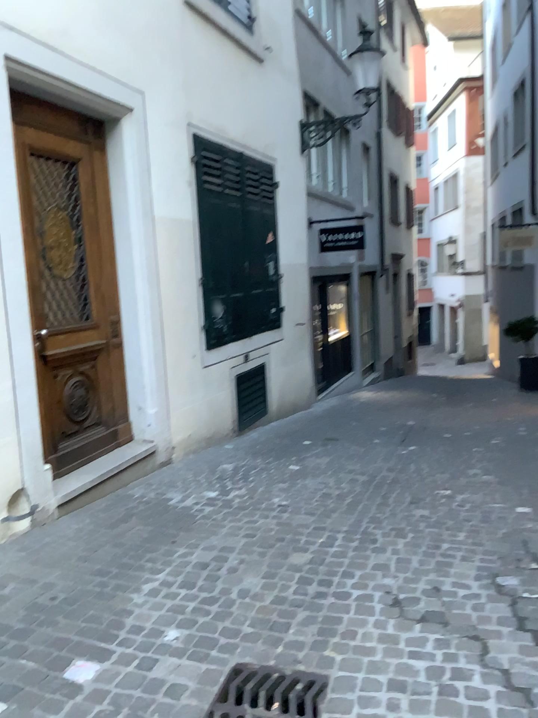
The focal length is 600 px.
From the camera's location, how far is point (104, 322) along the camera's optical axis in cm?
459

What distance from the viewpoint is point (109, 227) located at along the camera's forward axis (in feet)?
15.3

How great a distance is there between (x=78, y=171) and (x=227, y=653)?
11.0 ft

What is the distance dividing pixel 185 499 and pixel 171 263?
6.51 ft

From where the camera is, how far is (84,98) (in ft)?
13.3

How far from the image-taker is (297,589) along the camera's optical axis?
2748 mm

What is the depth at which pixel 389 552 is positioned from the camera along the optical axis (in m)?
3.10

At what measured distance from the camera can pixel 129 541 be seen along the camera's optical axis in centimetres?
331

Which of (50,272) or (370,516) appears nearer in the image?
(370,516)

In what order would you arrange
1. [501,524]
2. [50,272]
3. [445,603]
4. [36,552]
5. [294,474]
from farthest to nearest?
1. [294,474]
2. [50,272]
3. [501,524]
4. [36,552]
5. [445,603]

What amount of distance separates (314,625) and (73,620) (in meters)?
1.02

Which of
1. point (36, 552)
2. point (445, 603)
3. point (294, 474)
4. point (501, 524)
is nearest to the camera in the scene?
point (445, 603)

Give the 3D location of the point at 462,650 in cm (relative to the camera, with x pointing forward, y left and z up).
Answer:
(220, -71, -110)

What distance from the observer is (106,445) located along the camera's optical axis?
4.57 metres

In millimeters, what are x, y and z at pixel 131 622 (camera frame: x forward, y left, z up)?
(2506, 570, -1137)

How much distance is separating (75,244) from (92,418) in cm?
128

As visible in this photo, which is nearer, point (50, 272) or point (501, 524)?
point (501, 524)

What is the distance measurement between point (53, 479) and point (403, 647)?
2533mm

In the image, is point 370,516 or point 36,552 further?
point 370,516

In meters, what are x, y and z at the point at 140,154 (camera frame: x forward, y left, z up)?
(4.68, 1.00, 1.54)

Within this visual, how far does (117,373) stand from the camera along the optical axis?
4.75 m

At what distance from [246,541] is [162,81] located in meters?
3.61

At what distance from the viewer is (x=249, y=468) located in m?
4.82
